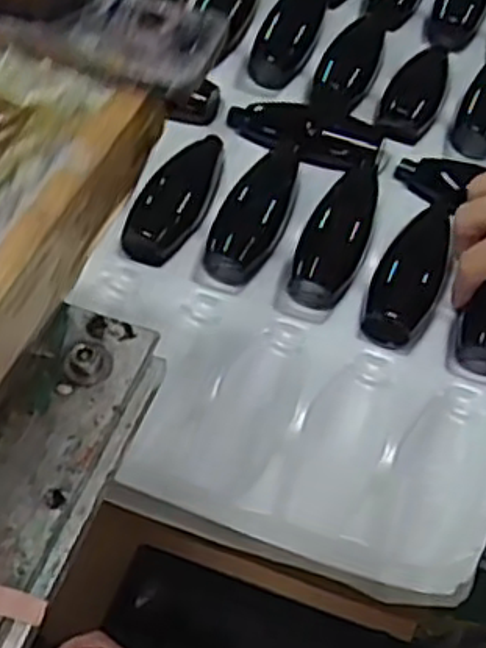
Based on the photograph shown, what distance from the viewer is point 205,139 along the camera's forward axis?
0.577m

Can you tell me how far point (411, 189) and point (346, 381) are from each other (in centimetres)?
15.4

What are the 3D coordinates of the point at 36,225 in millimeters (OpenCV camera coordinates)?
(-48, -23, 210)

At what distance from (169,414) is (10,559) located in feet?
0.689

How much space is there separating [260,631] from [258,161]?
1.040 ft

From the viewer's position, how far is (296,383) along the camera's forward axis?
0.475 metres

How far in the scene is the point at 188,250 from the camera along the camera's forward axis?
20.55 inches

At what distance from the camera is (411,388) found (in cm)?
47.5

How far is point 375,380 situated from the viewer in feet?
1.567

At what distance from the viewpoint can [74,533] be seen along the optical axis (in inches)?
10.15

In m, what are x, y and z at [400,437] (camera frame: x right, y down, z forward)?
(0.083, 0.061, 0.458)

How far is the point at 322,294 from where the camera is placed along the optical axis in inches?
19.70

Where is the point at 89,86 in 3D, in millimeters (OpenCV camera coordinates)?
(-40, -62, 238)

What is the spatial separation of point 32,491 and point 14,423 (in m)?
0.025

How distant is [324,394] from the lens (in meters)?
0.468

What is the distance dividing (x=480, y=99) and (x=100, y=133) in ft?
1.547

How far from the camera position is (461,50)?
2.236 ft
